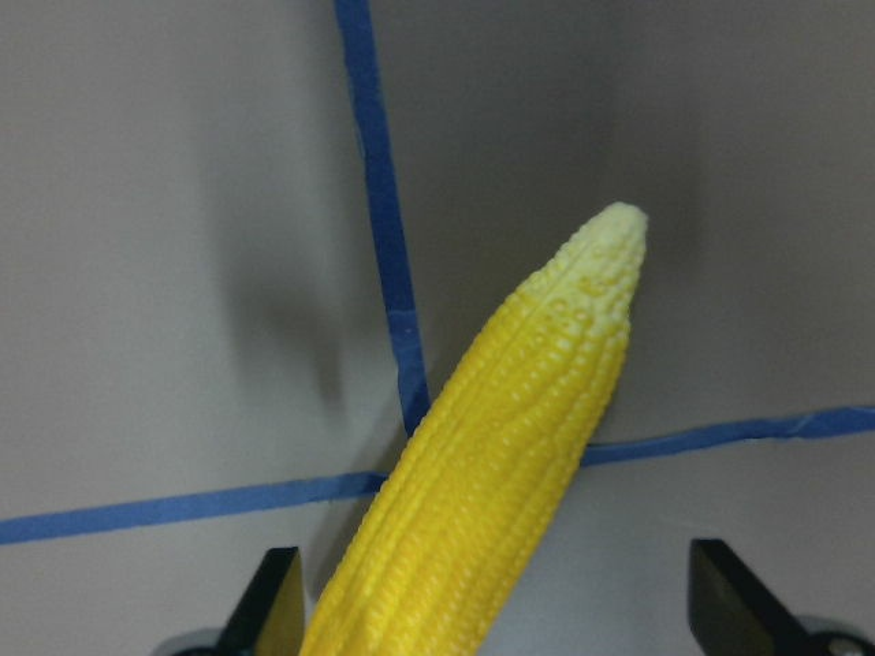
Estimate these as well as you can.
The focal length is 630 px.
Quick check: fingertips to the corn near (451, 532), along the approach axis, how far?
Approx. 2.2 centimetres.
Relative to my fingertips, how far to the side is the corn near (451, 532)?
For the corn near (451, 532): 1.0 centimetres to the left.
